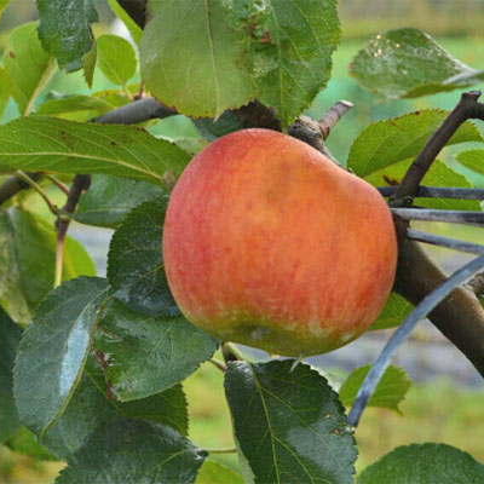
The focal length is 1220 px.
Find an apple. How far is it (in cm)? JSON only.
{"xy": [276, 246], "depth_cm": 37.8}
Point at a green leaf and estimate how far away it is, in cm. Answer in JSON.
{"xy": [28, 155], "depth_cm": 44.1}
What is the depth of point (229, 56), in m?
0.387
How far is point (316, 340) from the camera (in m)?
0.389
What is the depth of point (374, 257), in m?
0.385
